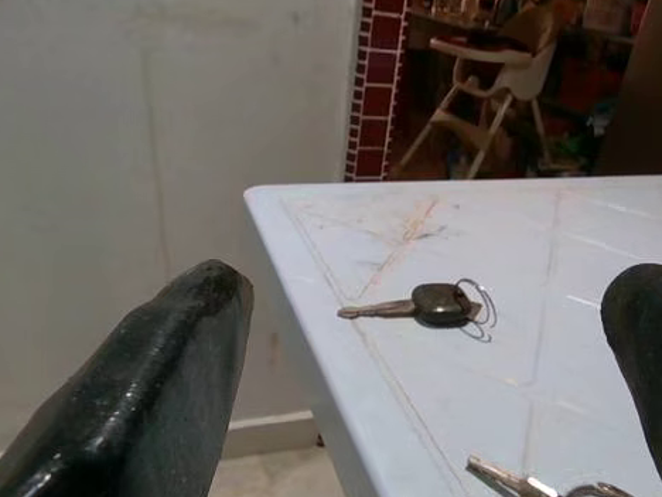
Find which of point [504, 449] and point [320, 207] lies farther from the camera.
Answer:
point [320, 207]
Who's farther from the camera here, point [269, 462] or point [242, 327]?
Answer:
point [269, 462]
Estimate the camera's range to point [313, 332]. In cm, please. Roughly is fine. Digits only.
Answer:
31
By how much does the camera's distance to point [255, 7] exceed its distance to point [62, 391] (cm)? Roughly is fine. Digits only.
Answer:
74
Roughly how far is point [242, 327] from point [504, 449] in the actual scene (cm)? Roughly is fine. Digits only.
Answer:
19
